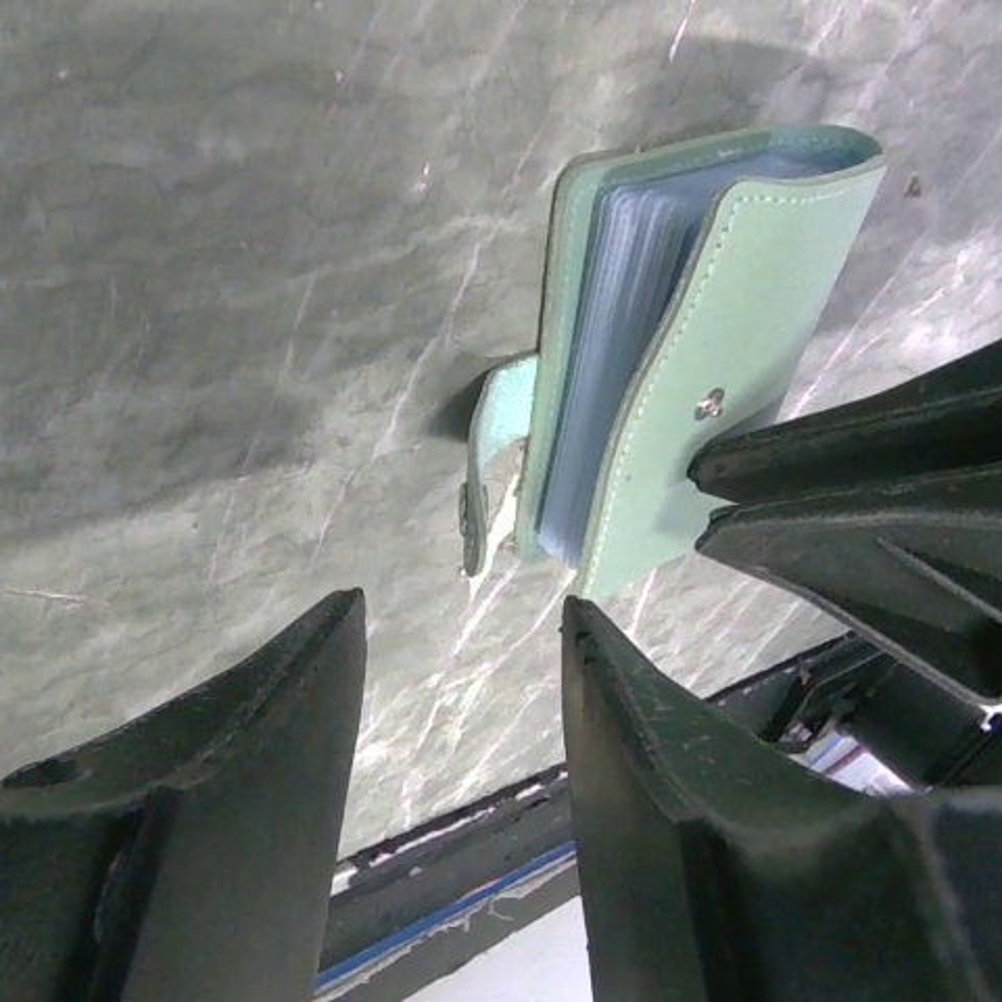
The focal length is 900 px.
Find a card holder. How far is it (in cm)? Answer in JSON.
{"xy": [639, 287], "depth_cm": 17.7}
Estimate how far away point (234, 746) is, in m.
0.082
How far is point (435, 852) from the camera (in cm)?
31.7
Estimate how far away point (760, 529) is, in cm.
18.8
